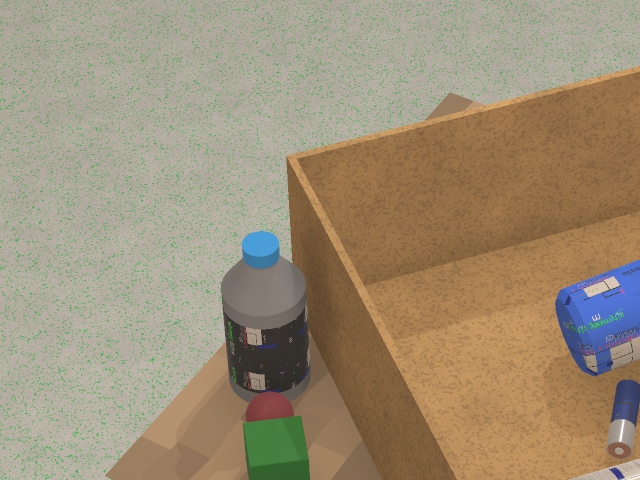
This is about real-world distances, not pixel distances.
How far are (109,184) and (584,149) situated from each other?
1.340 m

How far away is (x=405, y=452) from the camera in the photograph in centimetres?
153.2

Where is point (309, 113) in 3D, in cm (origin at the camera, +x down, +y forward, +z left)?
(-19.5, 310.3, 1.6)

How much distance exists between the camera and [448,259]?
180.6cm

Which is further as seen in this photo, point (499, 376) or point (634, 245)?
point (634, 245)

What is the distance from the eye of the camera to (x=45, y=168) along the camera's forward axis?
3029 mm

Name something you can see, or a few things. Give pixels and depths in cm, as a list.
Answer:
- bottle (266, 321): 162.5 cm
- block (276, 449): 159.6 cm

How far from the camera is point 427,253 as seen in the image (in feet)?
5.878

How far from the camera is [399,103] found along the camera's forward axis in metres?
3.114

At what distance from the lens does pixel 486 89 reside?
3.132 metres

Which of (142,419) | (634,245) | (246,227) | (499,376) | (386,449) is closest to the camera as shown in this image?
(386,449)

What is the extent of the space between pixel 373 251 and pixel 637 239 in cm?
24.7

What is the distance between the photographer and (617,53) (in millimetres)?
3187

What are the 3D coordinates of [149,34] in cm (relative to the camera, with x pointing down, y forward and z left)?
(-33.2, 326.3, 27.6)

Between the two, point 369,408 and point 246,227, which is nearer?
point 369,408

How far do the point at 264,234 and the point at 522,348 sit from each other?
262 millimetres

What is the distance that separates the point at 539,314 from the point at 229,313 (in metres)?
0.291

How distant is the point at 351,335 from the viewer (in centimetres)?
160.6
